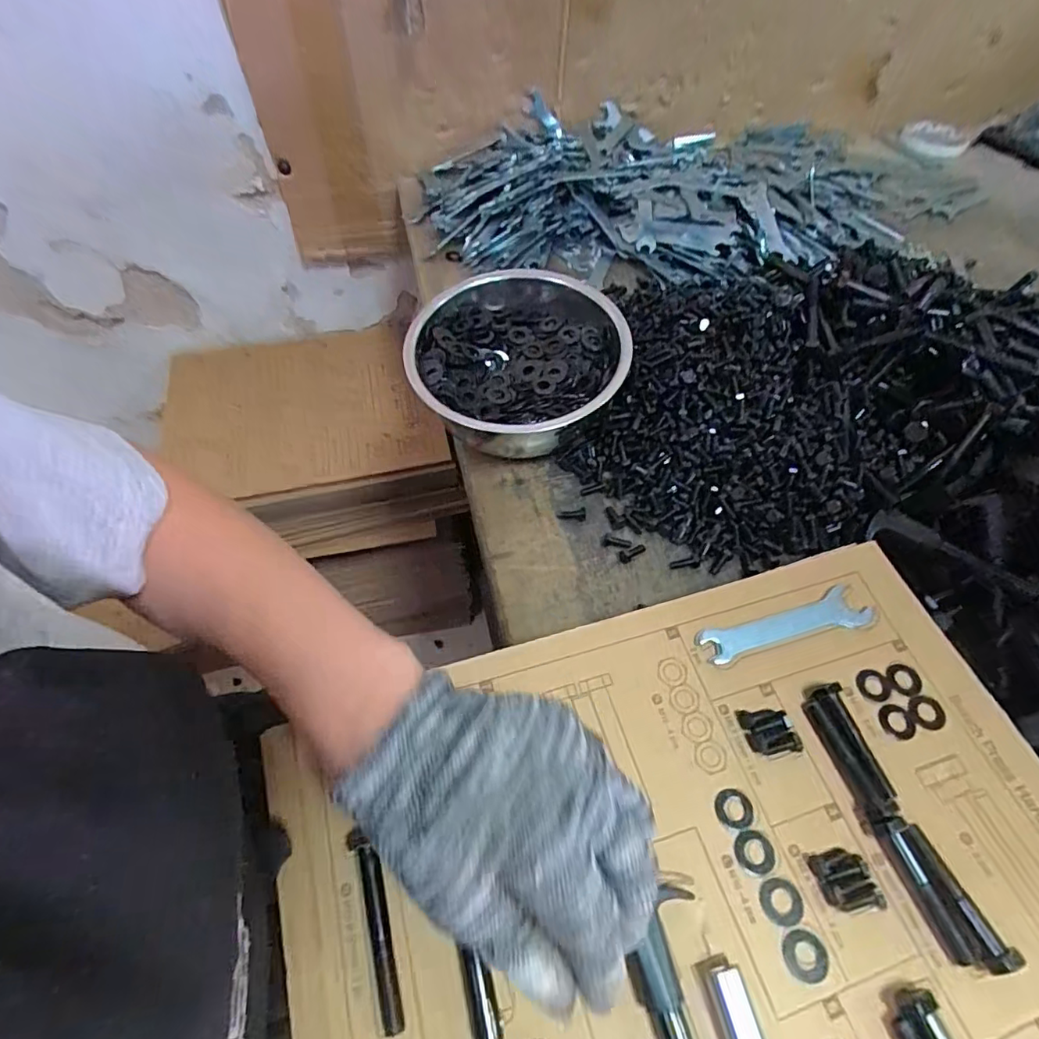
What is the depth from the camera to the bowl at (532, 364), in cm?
45.9
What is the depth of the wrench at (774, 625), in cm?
34.2
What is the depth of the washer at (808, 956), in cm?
25.3
